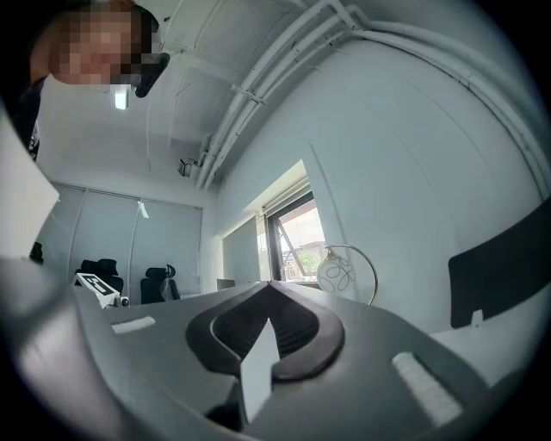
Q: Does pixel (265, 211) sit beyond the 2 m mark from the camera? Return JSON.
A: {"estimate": false}
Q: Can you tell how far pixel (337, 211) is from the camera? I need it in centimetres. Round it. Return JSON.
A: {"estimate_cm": 62}
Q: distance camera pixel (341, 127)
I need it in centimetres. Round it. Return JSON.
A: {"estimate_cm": 63}
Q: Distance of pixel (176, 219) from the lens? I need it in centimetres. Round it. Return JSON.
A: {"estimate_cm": 196}
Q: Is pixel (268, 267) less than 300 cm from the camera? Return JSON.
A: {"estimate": true}
